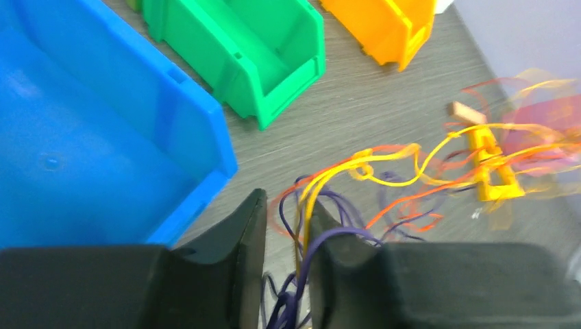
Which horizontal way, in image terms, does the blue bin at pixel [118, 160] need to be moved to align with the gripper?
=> right
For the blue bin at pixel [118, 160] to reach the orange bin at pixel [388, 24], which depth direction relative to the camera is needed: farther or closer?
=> farther
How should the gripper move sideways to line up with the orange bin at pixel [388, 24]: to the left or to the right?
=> right
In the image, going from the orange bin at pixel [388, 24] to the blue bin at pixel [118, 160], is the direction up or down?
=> down
